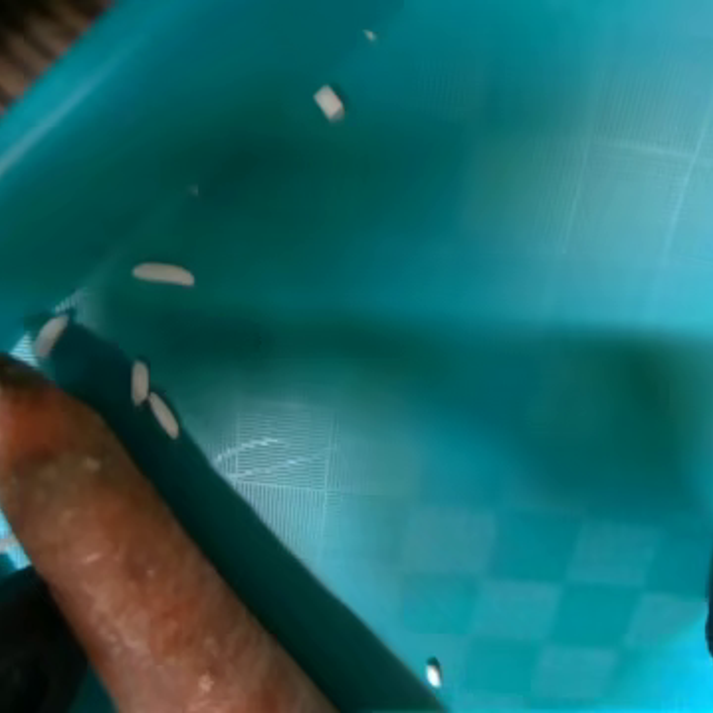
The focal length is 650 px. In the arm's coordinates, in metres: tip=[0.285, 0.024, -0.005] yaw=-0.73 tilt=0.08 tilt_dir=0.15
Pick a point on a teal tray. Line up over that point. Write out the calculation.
Teal tray: pixel (599, 333)
Going straight down, the gripper lands at: (398, 570)
Error right in the picture ≈ 0.027 m
Error up in the picture ≈ 0.039 m
Picture right, in the arm's axes = (cos(yaw), sin(yaw)) = (cos(-0.73), sin(-0.73)) = (0.745, -0.667)
Picture up, in the arm's axes = (-sin(yaw), cos(yaw)) = (0.667, 0.745)
Move = error right × picture right + error up × picture up = 0.027 × (0.745, -0.667) + 0.039 × (0.667, 0.745) = (0.046, 0.011) m
Goal = tip + move = (0.285, 0.024) + (0.046, 0.011) = (0.331, 0.035) m
Distance to move = √(0.046² + 0.011²) = 0.047 m
Already lined up (within 0.02 m)? 0.047 ≥ 0.02, so no
